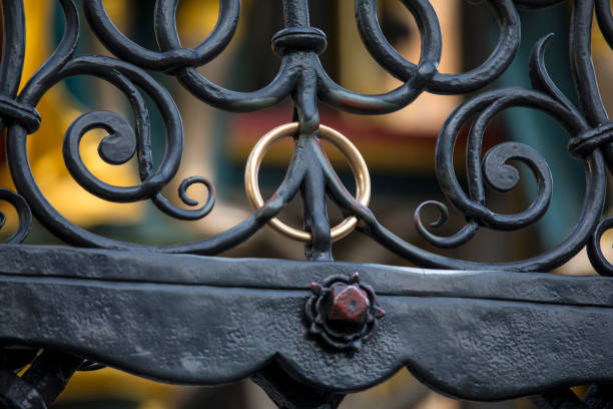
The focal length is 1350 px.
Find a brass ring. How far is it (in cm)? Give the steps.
Pixel: (335, 141)
Opposite edges: (246, 163), (370, 191)
Apparent size = √((370 − 246)² + (191 − 163)²) = 127 px
True size ≈ 10.5 cm
Distance = focal length × true size / apparent size = 1350 × 10.5 / 127 = 111.6 cm
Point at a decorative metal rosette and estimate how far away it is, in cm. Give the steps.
Pixel: (343, 312)
Opposite edges: (311, 284), (372, 336)
Apparent size = √((372 − 311)² + (336 − 284)²) = 80 px
True size ≈ 6.3 cm
Distance = focal length × true size / apparent size = 1350 × 6.3 / 80 = 106.3 cm
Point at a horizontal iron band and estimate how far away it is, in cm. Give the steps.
Pixel: (298, 40)
Opposite edges: (272, 42), (327, 39)
Apparent size = √((327 − 272)² + (42 − 39)²) = 55 px
True size ≈ 4.6 cm
Distance = focal length × true size / apparent size = 1350 × 4.6 / 55 = 112.9 cm
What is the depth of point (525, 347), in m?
1.10
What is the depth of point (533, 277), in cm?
112.4
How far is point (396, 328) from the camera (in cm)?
107.9
